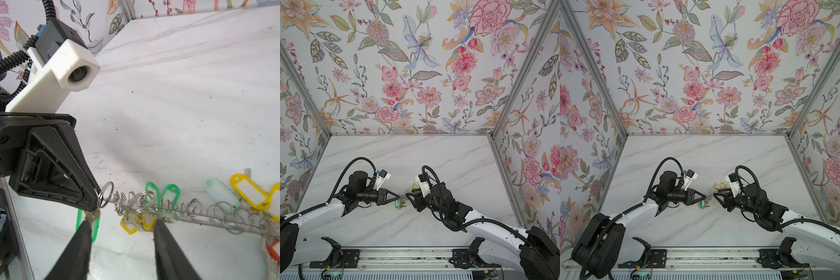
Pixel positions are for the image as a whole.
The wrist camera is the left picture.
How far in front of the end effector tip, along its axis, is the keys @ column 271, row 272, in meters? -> 0.031 m
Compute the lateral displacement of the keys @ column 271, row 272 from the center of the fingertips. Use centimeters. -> right by 15.3 cm
